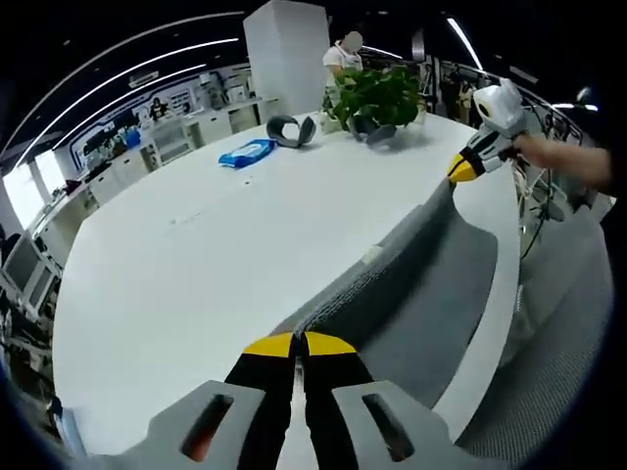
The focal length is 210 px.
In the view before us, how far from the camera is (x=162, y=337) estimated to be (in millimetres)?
206

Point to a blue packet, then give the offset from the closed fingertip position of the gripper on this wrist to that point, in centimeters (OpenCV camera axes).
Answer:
[246,153], offset (-17.8, -31.0, 45.2)

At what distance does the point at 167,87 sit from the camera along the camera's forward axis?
12.168 ft

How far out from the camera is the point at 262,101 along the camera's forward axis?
259.6cm

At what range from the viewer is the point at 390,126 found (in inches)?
20.68

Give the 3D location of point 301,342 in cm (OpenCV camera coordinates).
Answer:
(-0.2, 5.7, 10.3)

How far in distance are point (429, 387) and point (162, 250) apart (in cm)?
46.6

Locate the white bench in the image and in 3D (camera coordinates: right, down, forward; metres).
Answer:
(196,264), at (-0.175, 0.042, 0.298)

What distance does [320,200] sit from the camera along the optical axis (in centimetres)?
39.1

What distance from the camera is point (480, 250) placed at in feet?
0.81

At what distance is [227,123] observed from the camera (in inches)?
90.70

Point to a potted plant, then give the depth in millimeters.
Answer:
(377, 99), 537 millimeters

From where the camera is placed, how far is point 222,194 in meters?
0.45

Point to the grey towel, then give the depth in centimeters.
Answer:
(430, 280), 22.8 centimeters

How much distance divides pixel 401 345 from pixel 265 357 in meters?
0.17

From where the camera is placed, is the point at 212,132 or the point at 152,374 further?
the point at 212,132

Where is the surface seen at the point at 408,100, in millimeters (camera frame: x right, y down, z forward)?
(356, -481, 537)

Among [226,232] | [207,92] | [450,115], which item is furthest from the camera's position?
[450,115]

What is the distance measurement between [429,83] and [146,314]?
7.625 feet

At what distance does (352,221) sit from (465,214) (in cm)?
25.0

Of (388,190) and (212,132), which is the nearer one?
(388,190)
